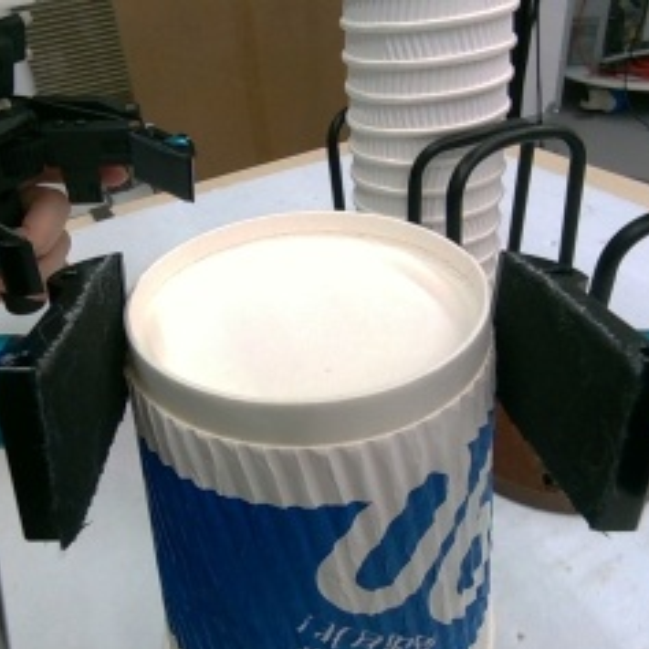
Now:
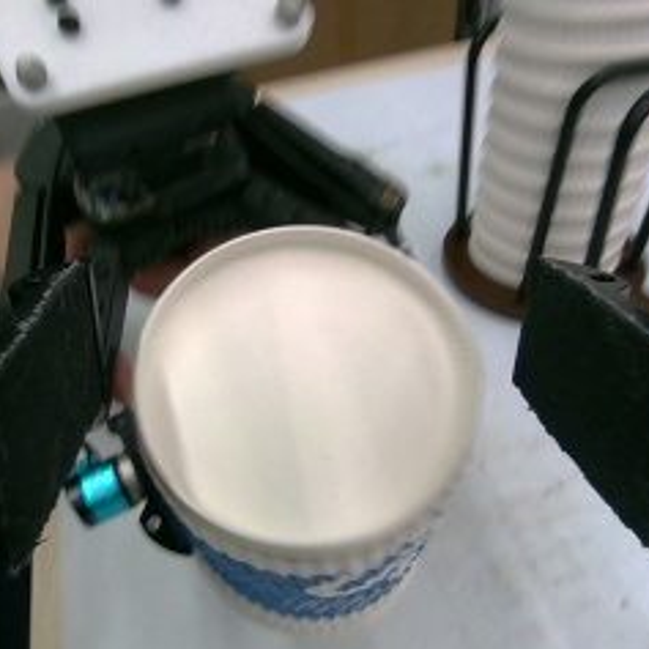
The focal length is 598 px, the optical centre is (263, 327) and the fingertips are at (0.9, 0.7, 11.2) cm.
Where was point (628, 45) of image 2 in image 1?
[453, 121]
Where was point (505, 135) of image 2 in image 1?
[368, 205]
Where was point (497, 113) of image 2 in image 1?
[359, 188]
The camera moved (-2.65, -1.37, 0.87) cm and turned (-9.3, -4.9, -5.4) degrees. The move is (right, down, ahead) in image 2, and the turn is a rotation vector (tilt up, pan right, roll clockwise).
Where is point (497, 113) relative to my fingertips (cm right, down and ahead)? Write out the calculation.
In image 1: (359, 188)
Lens distortion: small
With the camera's turn undone = (359, 188) rotated by (9.3, 4.9, 5.4) degrees = (437, 90)
Shift in x = 437 − 497 = -60 px
Pixels from centre = 437 − 263 = 174 px
Depth = (focal length × move right − pixels from centre × move ahead) ÷ shift = (598 × (-2.65) − 174 × 0.87) ÷ (-60) = (-1584.7 − 151.38) ÷ (-60) = -1736.08 ÷ (-60) = 28.9 cm
Right of the camera ≈ 11.4 cm
Down from the camera ≈ -10.4 cm
Offset = (right, down, depth) − fingertips = (11.4, -10.4, 28.9) − (0.9, 0.7, 11.2) = (10.5, -11.1, 17.7) cm
Would the fingertips close on that exact spot? no
